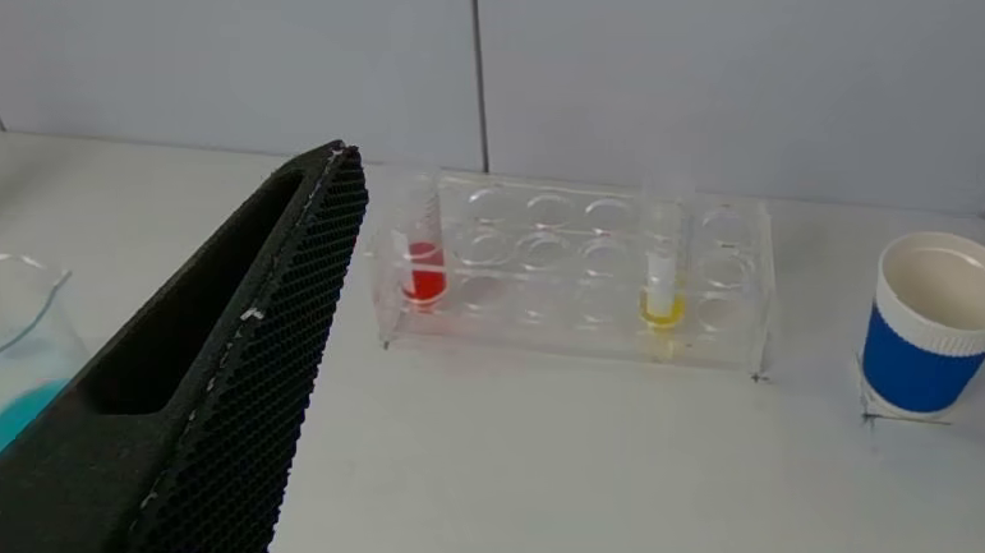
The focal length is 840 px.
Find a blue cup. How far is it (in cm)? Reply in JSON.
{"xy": [938, 322], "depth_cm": 42.8}
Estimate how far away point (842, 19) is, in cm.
54.6
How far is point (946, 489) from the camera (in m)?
0.45
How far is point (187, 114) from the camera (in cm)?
64.7
